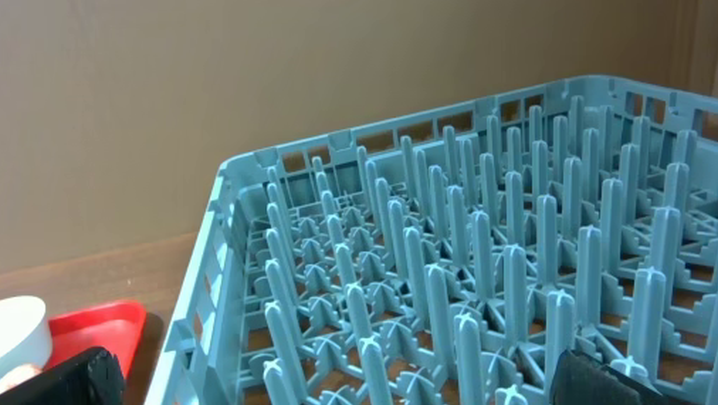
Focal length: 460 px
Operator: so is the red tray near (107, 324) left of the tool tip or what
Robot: Yes
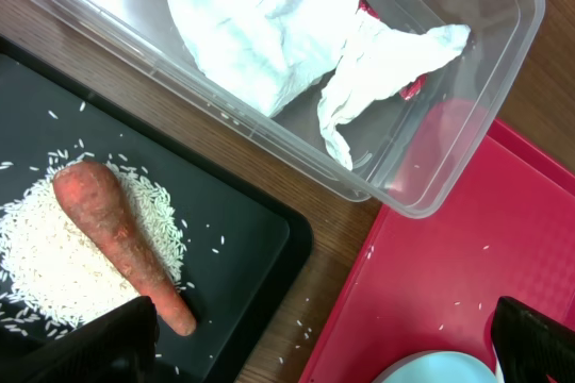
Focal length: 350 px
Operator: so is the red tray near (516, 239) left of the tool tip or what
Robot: No
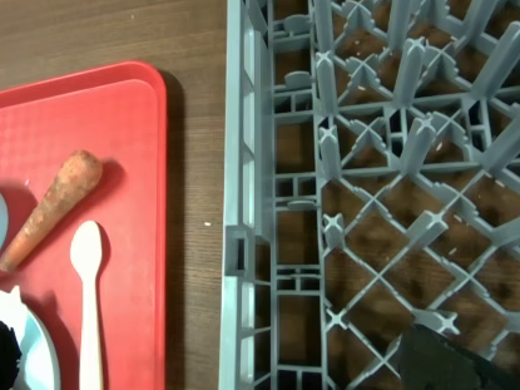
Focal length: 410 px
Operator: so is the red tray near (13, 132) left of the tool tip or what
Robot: Yes
